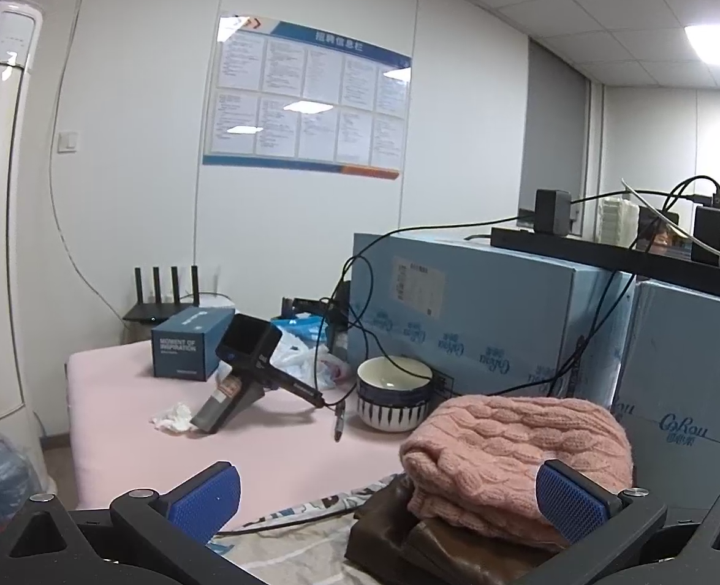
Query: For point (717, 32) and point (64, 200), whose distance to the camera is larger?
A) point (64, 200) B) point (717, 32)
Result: B
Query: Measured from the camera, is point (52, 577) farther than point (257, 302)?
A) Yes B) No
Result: B
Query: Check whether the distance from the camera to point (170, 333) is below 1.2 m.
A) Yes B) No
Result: A
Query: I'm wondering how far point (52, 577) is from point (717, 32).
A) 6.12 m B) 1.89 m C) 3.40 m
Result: C
